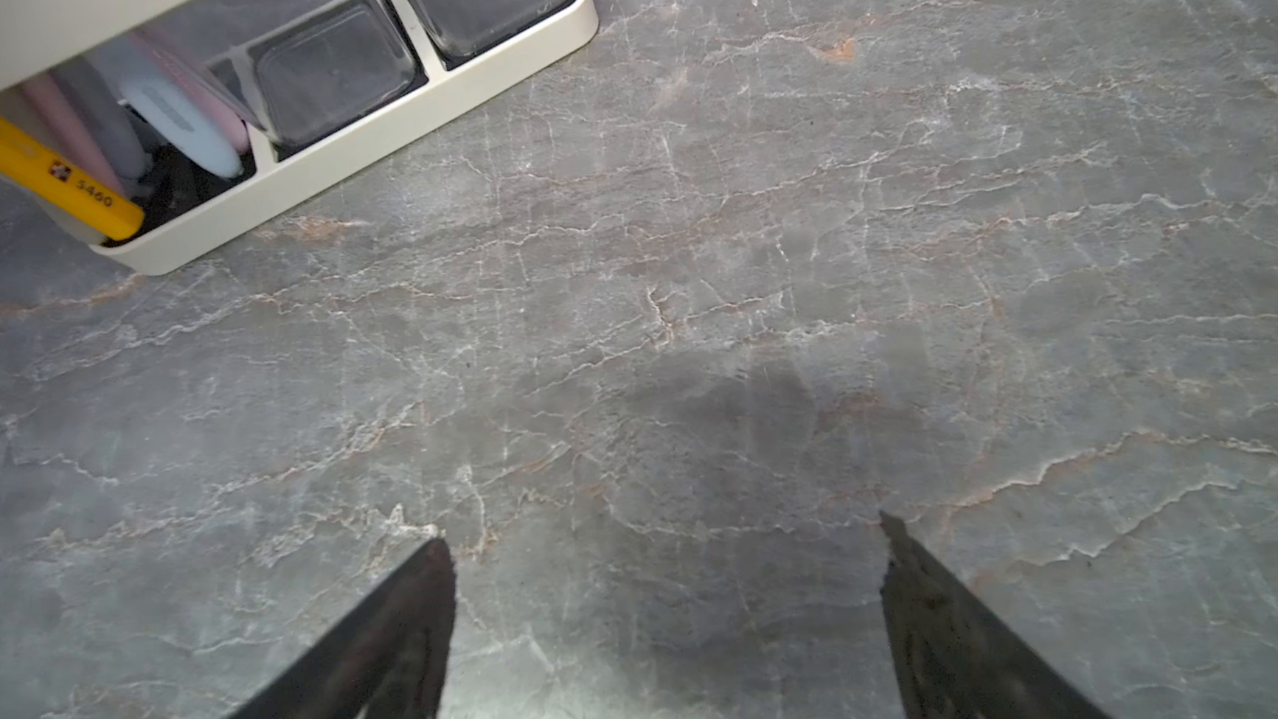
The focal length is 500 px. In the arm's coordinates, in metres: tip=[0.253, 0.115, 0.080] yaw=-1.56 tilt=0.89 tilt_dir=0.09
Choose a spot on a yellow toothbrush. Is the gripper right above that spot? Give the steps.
Yellow toothbrush: pixel (94, 204)
Going straight down, the gripper lands at: (688, 555)
Gap right in the picture ≈ -0.223 m
Gap up in the picture ≈ 0.110 m
Picture right, in the arm's axes = (cos(yaw), sin(yaw)) = (cos(-1.56), sin(-1.56)) = (0.011, -1.000)
Picture up, in the arm's axes = (-sin(yaw), cos(yaw)) = (1.000, 0.011)
Move = gap right * picture right + gap up * picture up = -0.223 * (0.011, -1.000) + 0.110 * (1.000, 0.011) = (0.108, 0.224) m
Target = tip + move = (0.253, 0.115) + (0.108, 0.224) = (0.361, 0.339) m
Length of the move = sqrt(0.108^2 + 0.224^2) = 0.249 m
Lined up (within 0.02 m)? 0.249 >= 0.02, so no
